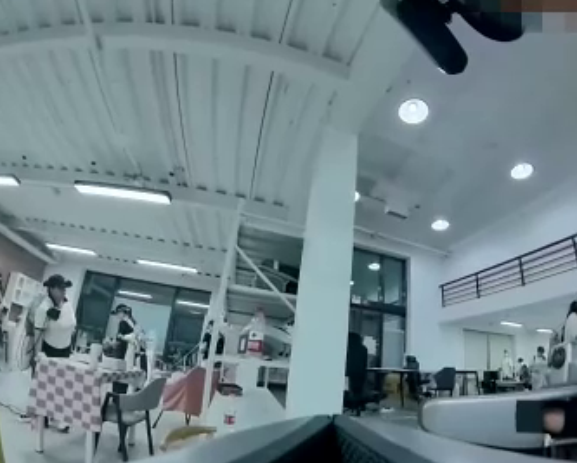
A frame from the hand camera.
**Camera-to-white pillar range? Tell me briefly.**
Looks like 1.36 metres.

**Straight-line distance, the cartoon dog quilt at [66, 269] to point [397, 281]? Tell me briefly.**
I don't see a cartoon dog quilt.

